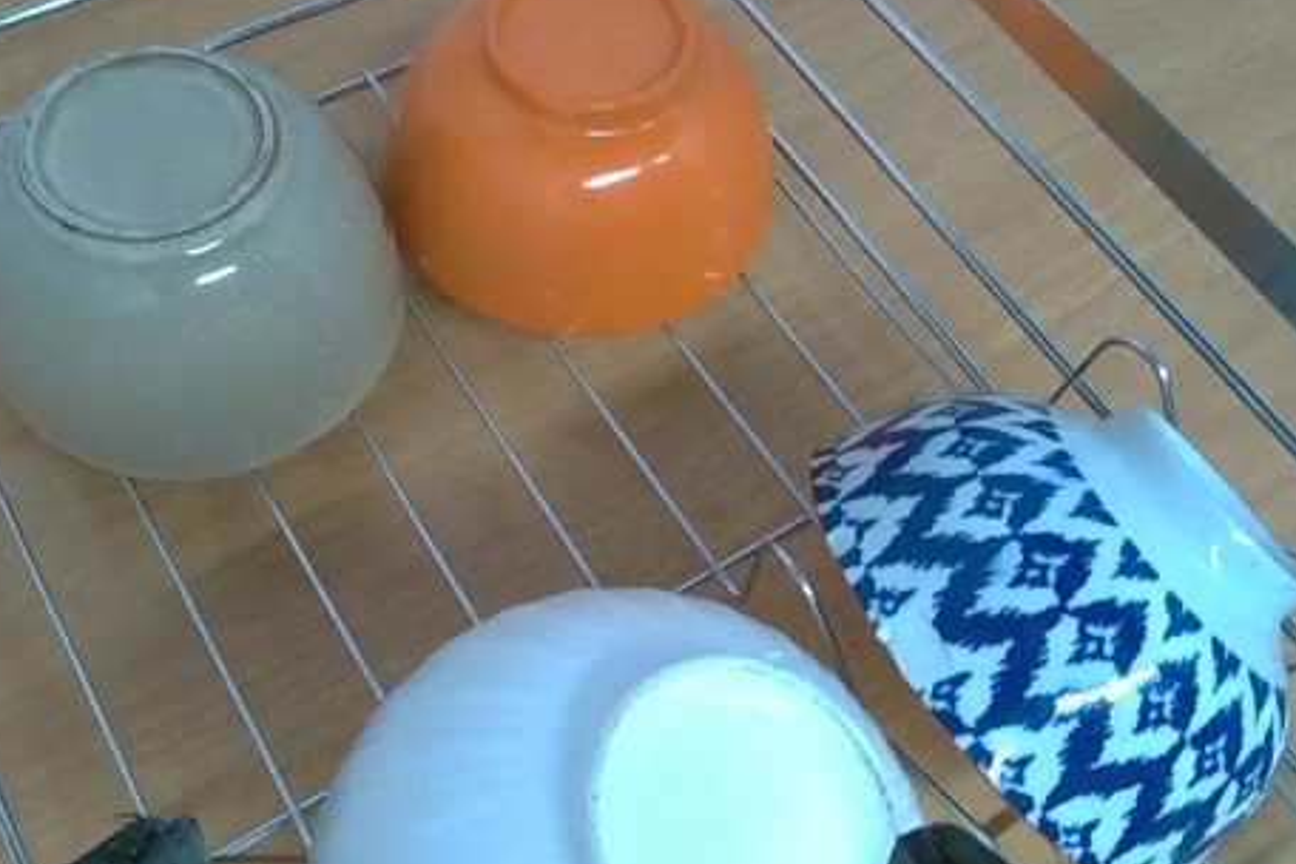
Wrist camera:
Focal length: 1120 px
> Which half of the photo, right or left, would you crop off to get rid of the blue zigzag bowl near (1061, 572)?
Right.
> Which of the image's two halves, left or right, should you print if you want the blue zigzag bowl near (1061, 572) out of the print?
Left.
